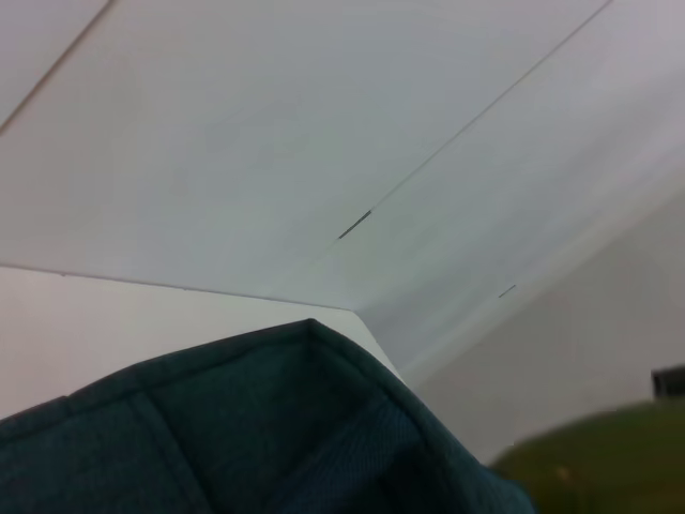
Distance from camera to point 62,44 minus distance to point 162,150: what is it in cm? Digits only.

-9.9

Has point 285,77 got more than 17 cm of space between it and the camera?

Yes

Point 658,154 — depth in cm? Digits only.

106.1

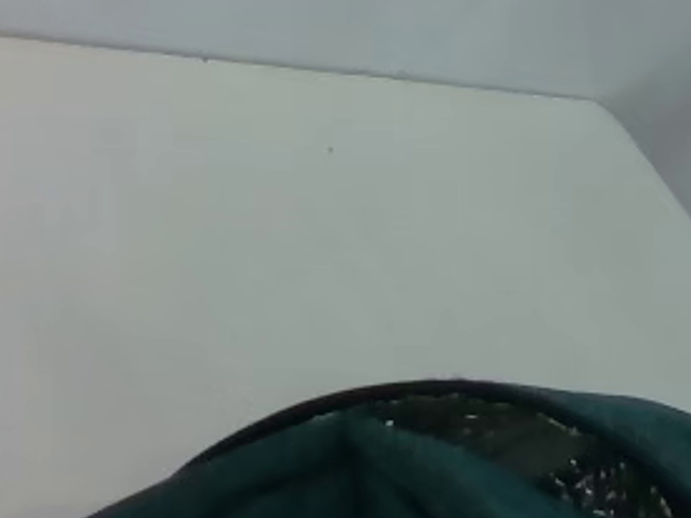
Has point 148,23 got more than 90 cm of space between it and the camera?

No

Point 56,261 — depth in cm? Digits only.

47.2

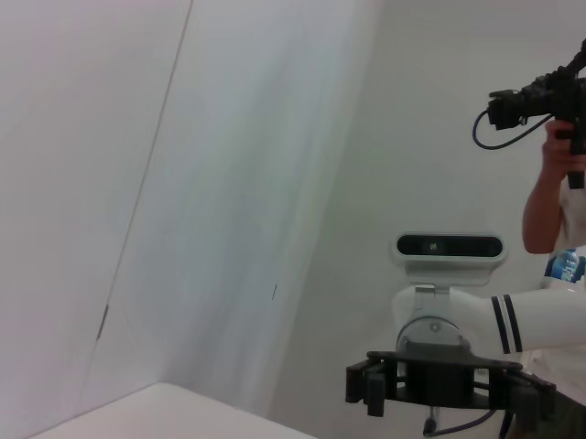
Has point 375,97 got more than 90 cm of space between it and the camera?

Yes

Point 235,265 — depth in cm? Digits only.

107.3

